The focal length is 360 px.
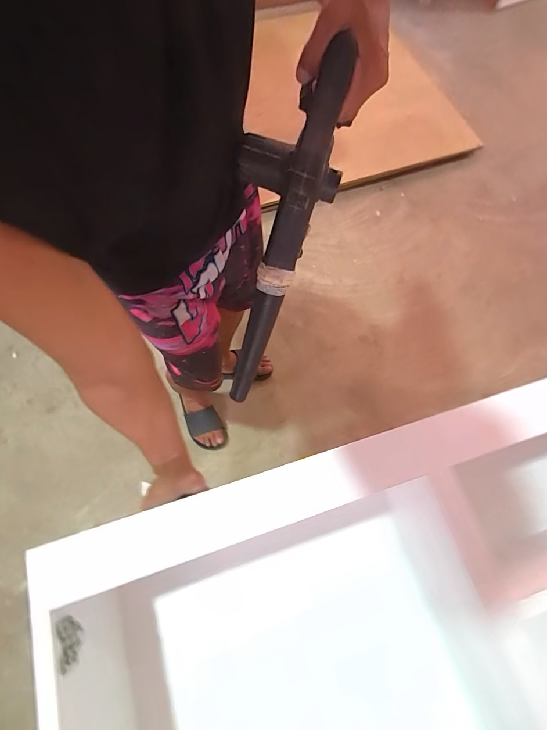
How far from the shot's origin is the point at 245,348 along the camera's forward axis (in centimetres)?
53.8

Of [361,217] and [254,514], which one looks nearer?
[254,514]

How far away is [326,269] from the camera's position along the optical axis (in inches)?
56.86

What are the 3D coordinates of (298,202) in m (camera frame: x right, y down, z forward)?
(0.030, -0.193, 0.426)

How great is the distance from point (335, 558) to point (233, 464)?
20.59 inches

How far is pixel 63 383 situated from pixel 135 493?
44.8cm

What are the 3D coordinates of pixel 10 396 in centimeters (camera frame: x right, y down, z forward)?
(-89.6, 10.6, 122.4)

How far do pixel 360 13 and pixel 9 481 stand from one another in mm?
1380

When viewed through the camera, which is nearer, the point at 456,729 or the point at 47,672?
the point at 47,672

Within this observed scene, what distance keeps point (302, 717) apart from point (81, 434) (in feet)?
3.147

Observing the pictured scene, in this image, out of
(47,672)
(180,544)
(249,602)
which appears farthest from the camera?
(249,602)

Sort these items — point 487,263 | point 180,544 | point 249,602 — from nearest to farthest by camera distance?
point 180,544, point 249,602, point 487,263

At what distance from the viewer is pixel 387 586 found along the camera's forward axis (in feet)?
2.221

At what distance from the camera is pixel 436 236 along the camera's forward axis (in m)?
1.533

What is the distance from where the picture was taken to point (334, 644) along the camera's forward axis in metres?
0.655

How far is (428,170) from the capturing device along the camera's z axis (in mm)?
1627

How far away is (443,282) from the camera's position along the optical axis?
147.0cm

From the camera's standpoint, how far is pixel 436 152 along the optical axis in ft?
5.445

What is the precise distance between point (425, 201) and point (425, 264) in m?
0.306

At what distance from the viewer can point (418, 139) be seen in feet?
5.445

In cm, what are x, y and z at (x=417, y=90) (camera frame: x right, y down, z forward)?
(67.7, -129.2, 168.9)

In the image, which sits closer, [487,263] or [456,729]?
[456,729]

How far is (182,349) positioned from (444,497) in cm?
48.2
